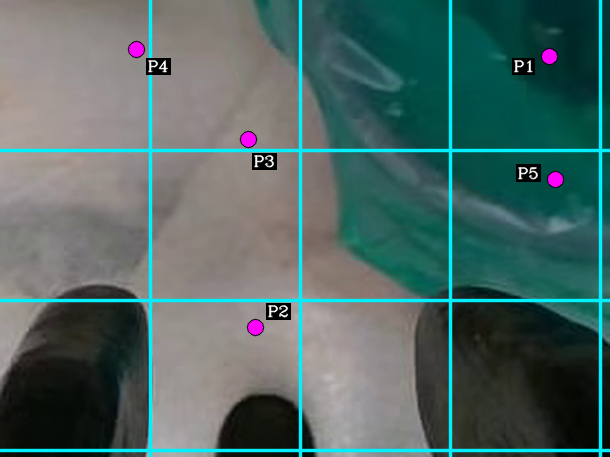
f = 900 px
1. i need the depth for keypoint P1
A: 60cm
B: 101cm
A
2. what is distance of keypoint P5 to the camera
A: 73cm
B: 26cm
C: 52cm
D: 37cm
D
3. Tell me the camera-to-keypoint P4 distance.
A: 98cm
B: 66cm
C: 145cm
B
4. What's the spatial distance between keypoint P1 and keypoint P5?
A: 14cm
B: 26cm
B
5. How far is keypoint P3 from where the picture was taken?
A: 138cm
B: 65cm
B
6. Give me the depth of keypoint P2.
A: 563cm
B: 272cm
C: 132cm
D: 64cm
D
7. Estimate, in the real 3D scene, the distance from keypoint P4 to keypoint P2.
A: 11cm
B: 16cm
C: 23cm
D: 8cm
C
